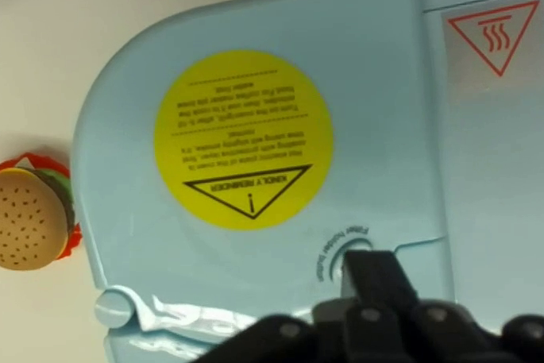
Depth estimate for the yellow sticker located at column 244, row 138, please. ~21.0 centimetres
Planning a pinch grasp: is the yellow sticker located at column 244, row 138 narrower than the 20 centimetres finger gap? yes
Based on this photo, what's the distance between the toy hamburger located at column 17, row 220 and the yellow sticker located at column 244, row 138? ~22.2 centimetres
